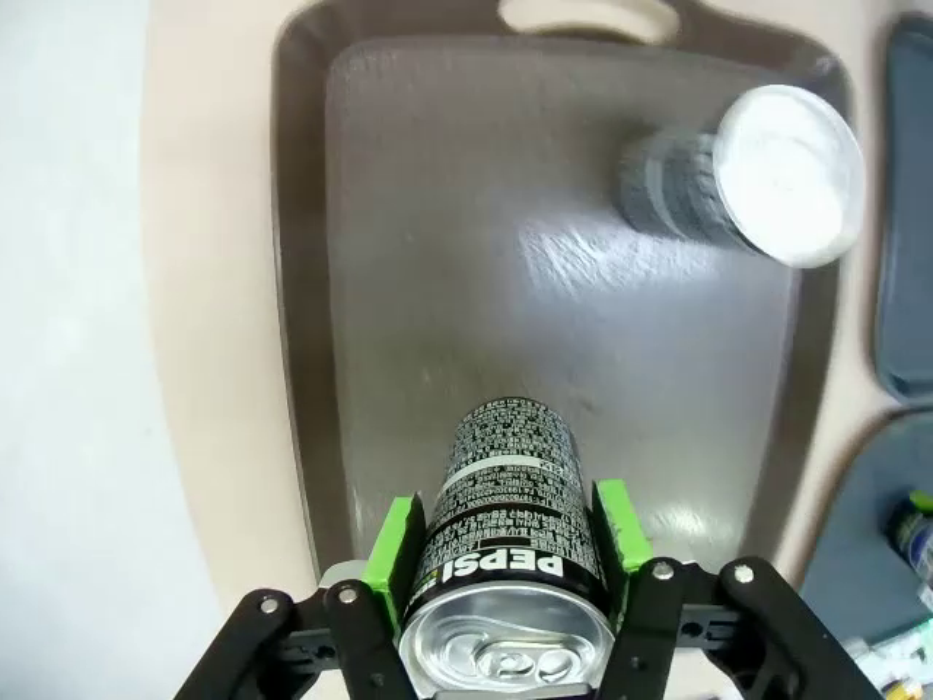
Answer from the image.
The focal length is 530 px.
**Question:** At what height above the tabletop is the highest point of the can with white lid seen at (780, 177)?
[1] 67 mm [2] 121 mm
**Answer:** 2

